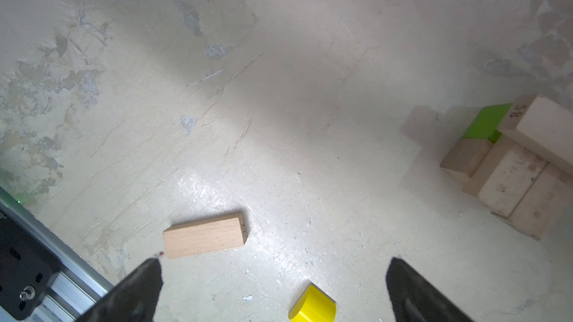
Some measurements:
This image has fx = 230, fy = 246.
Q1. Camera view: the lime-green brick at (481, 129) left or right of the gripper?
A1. The answer is right.

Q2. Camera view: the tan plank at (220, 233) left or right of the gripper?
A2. The answer is left.

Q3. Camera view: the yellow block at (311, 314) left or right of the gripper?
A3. The answer is right.

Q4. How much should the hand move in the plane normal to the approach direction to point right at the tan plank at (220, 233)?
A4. To center the tan plank at (220, 233) on the tool axis, the gripper moves 4.8 cm to the left and 7.5 cm down.

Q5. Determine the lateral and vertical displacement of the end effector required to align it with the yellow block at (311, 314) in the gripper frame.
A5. It's 3.4 cm to the right and 12.9 cm down in the gripper's frame.

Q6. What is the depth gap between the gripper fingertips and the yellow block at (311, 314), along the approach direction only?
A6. About 5.6 cm, forward only.

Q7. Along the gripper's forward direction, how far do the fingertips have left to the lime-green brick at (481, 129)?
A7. That'd be 10.3 cm.

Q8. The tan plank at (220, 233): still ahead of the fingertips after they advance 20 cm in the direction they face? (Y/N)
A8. N

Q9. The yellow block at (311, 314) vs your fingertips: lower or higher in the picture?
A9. In the picture, the yellow block at (311, 314) appears lower than the fingertips.

